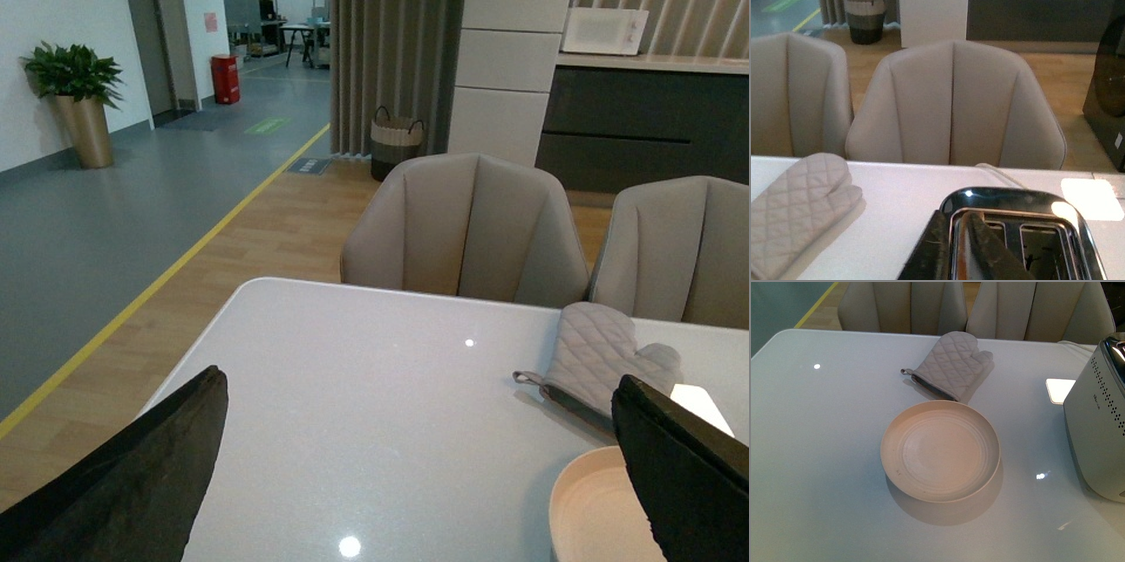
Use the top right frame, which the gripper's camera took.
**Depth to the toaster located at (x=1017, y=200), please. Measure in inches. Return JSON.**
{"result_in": 14.6}

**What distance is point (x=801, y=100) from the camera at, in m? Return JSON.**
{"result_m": 0.897}

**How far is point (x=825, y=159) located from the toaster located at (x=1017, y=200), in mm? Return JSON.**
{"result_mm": 440}

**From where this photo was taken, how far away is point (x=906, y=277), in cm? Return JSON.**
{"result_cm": 7.1}

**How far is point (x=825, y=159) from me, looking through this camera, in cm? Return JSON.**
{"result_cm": 68.2}

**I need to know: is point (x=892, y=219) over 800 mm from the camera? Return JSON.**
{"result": false}

